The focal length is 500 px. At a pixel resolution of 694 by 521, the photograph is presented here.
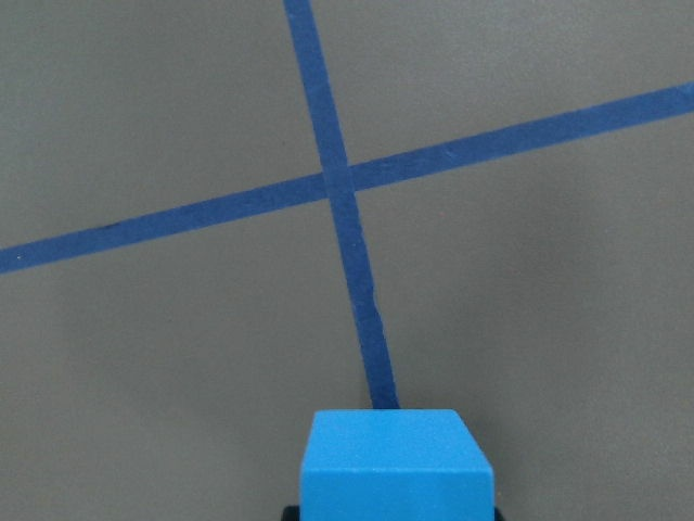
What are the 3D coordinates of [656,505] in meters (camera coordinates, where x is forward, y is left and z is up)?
(0.173, -0.107, -0.086)

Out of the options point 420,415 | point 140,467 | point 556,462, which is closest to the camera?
point 420,415

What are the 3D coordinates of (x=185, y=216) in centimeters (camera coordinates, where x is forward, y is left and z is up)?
(19.7, 6.3, 1.7)

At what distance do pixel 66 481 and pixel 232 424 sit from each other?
76 mm

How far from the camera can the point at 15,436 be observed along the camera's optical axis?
0.681 feet

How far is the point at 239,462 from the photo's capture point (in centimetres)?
19.4

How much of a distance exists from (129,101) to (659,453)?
0.24m

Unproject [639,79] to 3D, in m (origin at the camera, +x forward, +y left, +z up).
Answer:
(0.173, -0.101, 0.062)

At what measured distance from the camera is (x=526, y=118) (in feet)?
0.58

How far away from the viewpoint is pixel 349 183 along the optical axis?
0.19 meters

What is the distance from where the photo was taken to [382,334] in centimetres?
18.6

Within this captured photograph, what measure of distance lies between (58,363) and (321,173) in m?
0.13

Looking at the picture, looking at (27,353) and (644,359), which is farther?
(27,353)

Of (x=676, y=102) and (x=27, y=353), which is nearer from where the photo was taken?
(x=676, y=102)

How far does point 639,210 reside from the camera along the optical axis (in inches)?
6.82

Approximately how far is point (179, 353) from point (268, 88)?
0.11 metres

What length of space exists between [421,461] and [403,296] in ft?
0.23

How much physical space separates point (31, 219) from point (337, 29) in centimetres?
14.6

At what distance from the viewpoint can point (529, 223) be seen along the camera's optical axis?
0.18m

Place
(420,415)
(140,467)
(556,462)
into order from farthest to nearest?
(140,467) > (556,462) > (420,415)

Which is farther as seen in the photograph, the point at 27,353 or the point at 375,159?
the point at 27,353

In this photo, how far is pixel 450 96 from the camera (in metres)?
0.18

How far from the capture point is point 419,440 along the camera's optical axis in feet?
0.45
